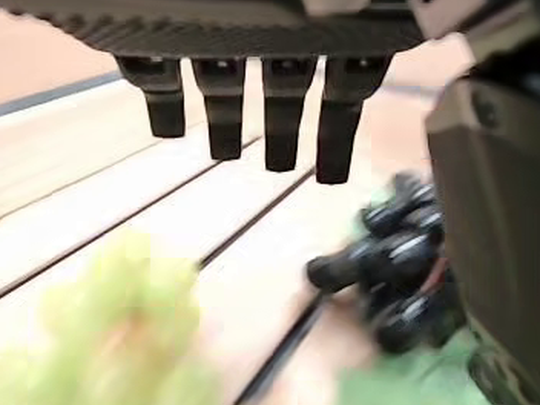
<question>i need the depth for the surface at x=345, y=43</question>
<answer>Its depth is about 7.2 centimetres.</answer>
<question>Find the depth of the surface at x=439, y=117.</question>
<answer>Looks like 7.0 centimetres.</answer>
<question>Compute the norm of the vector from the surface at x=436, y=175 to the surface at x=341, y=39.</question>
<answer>About 2.7 centimetres apart.</answer>
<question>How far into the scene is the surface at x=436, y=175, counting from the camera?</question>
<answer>About 7.7 centimetres.</answer>
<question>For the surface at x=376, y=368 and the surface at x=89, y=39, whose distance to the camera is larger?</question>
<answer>The surface at x=376, y=368 is more distant.</answer>
